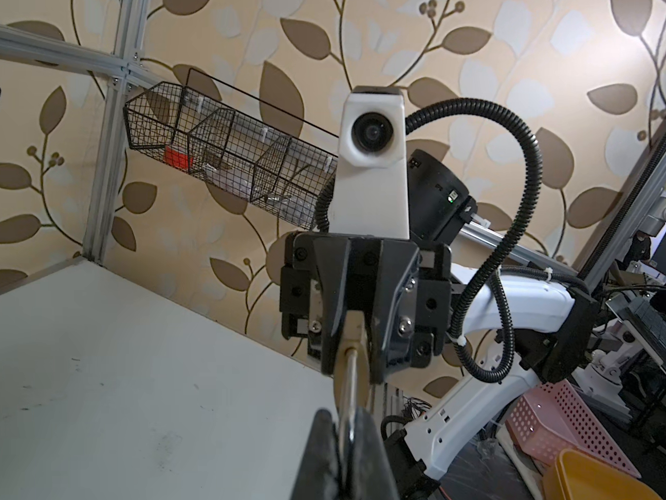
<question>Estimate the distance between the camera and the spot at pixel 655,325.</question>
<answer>0.652 m</answer>
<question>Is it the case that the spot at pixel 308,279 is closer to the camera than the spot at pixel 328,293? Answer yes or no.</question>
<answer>no</answer>
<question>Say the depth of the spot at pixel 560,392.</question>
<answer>1.039 m</answer>
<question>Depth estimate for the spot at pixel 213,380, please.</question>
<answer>0.661 m</answer>
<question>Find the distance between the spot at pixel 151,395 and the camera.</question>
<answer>0.591 m</answer>
